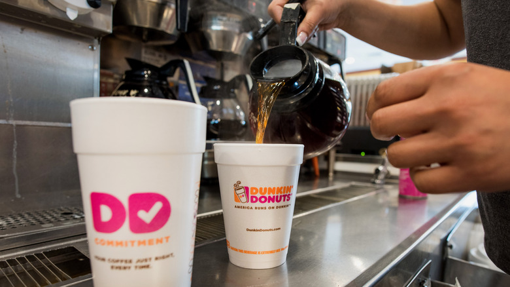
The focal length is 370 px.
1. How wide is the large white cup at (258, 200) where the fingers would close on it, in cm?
approximately 7.0cm
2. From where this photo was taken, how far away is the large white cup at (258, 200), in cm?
approximately 35.9cm
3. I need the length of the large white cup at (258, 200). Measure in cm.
approximately 12.2cm
